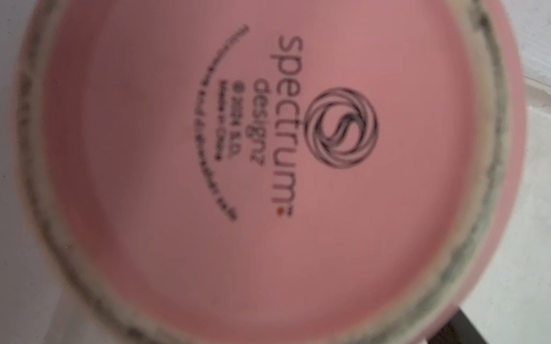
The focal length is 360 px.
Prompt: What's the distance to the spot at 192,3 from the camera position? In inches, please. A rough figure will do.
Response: 2 inches

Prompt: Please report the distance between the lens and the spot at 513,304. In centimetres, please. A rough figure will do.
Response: 16 centimetres

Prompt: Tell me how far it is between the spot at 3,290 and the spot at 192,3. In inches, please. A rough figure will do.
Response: 8 inches

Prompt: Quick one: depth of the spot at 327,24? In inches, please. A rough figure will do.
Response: 2 inches

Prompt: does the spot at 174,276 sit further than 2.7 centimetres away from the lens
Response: yes

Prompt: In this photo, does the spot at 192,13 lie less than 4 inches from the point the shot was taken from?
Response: yes

